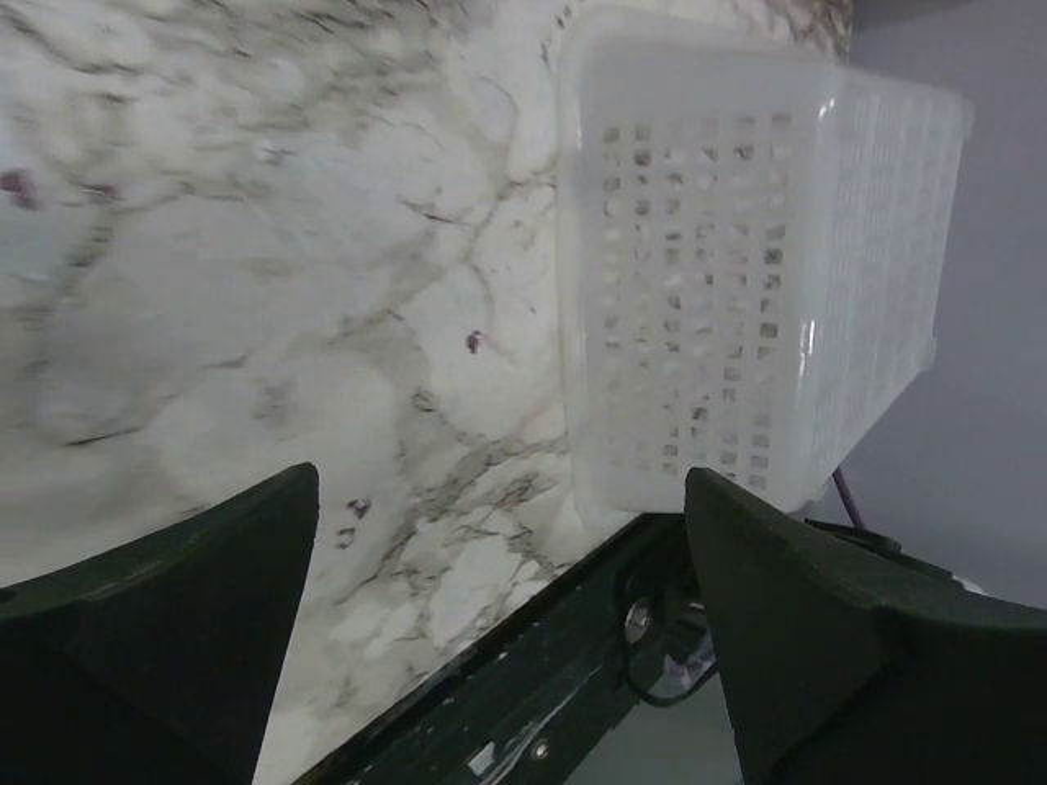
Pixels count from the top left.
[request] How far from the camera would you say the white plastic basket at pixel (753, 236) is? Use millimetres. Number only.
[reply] 264
